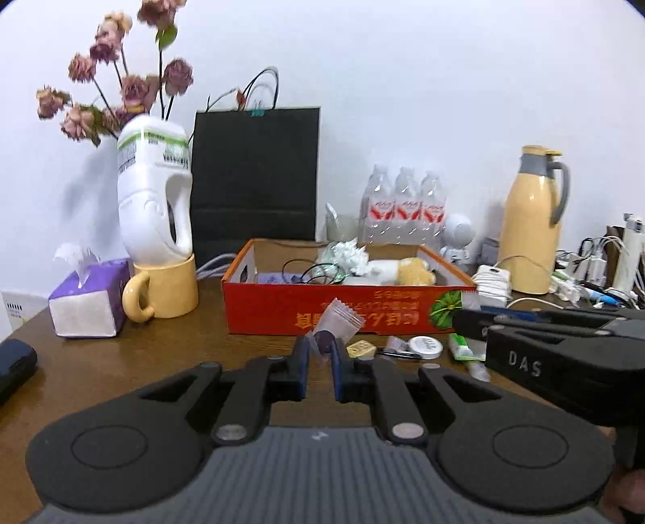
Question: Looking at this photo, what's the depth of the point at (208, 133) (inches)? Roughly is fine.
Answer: Around 20 in

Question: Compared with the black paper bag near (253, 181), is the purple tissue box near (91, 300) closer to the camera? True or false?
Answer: True

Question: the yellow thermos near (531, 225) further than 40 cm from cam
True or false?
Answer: True

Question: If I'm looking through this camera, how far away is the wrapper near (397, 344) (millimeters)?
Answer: Around 335 mm

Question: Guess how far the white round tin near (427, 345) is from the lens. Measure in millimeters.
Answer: Around 338 mm

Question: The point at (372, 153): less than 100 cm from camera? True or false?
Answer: True

